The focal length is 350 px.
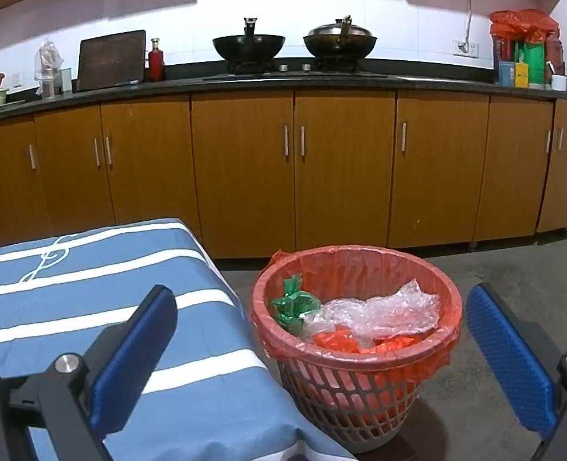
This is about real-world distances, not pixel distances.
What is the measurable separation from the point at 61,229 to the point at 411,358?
1.57 metres

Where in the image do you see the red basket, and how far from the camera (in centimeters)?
(449, 305), 41.6 centimeters

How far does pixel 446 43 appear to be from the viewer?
1561 millimetres

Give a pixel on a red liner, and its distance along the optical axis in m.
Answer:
(434, 365), 0.382 m

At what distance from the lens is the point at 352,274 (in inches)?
23.14

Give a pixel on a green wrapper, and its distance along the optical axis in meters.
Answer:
[294,305], 0.490 meters

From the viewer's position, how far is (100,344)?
84 mm

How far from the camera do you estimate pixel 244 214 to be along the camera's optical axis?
136.5 centimetres

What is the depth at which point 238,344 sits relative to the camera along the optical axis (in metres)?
0.38

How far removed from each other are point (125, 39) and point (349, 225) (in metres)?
1.49

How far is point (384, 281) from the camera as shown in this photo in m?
0.57

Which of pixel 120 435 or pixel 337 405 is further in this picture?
pixel 337 405

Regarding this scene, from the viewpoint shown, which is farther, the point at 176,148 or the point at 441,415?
the point at 176,148

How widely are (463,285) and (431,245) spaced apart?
25.3cm

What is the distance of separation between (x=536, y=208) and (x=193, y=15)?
6.463 ft

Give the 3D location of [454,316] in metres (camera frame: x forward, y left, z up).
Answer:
(0.385, -0.205, -0.110)

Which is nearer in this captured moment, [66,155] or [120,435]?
[120,435]

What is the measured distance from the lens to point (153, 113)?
1.20 m

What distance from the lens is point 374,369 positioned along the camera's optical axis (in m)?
0.34

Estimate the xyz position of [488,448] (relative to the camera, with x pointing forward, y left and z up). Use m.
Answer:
(0.614, -0.459, -0.539)
